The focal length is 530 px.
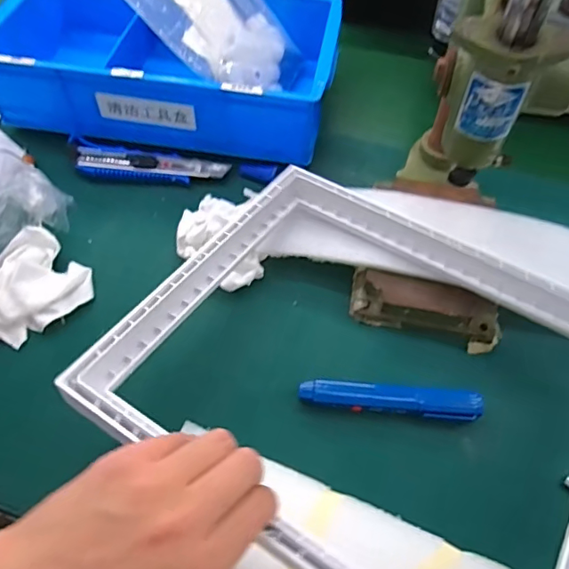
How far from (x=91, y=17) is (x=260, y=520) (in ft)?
2.135

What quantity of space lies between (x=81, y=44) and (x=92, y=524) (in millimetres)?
625

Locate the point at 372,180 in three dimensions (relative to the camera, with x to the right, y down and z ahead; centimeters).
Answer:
(9.0, -10.6, 54.0)

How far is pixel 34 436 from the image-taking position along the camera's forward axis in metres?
0.470

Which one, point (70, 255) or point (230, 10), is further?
point (230, 10)

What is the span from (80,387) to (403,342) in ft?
0.874

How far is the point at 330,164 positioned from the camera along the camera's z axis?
54.8cm

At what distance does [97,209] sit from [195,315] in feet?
0.536

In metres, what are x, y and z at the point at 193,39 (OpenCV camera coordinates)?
(-0.091, -0.245, 0.528)

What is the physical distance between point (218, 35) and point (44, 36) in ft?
0.755

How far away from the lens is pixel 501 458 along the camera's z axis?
0.413 metres

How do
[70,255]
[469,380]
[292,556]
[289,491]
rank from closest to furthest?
[292,556] → [289,491] → [469,380] → [70,255]

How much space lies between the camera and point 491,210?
479 mm

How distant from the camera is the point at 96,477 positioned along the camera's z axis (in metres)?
0.248

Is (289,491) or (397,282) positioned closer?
(289,491)

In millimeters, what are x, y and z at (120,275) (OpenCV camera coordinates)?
(-151, -9, 496)

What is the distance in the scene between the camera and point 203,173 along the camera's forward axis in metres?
0.540

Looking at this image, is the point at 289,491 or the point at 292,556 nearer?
the point at 292,556

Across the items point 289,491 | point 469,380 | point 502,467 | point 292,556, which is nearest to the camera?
point 292,556

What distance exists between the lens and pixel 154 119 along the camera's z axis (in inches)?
21.20

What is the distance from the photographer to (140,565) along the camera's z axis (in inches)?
9.04

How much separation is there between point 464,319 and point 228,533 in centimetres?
28.3

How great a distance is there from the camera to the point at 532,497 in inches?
15.27
